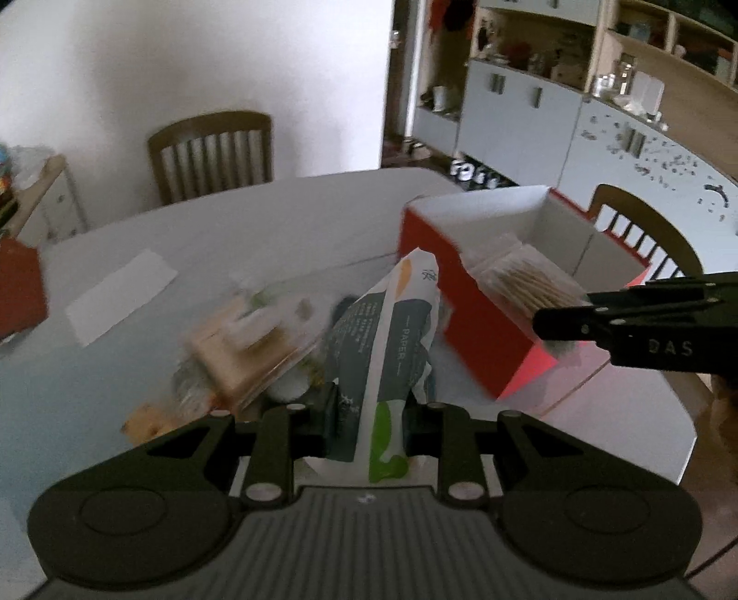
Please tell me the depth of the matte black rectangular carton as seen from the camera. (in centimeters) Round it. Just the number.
matte black rectangular carton not found
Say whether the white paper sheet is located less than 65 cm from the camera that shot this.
yes
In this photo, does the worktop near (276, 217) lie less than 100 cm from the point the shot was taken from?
yes
